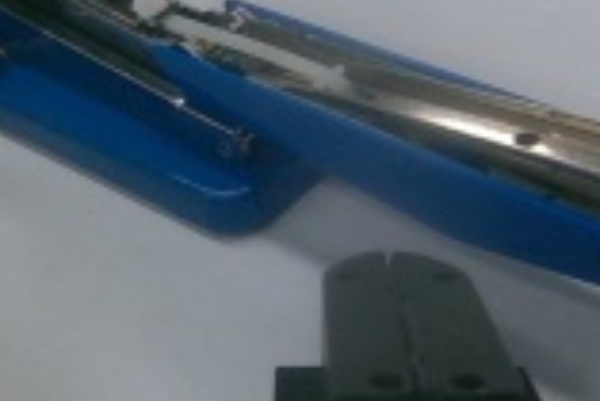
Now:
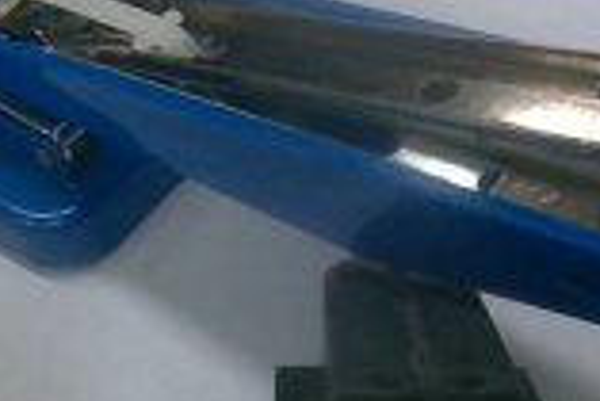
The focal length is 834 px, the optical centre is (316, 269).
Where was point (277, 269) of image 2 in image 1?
[394, 239]
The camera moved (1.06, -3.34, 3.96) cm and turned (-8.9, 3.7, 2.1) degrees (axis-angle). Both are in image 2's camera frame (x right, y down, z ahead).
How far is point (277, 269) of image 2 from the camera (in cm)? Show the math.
Match in image 1: (394, 239)
Lens distortion: small
Corrected for the turn = (394, 239) rotated by (8.9, -3.7, -2.1) degrees = (337, 106)
Disparity in y = 106 - 269 = -163 px
Pixels from centre = 106 - 269 = -163 px
Depth = (focal length * move down - pixels from centre * move ahead) / disparity = (834 * (-3.34) - (-163) * 3.96) / (-163) = (-2785.56 - (-645.48)) / (-163) = -2140.08 / (-163) = 13.1 cm
